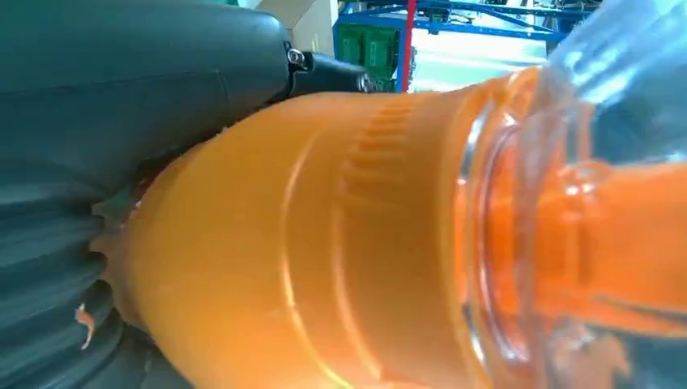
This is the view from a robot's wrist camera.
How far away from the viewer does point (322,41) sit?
936 millimetres
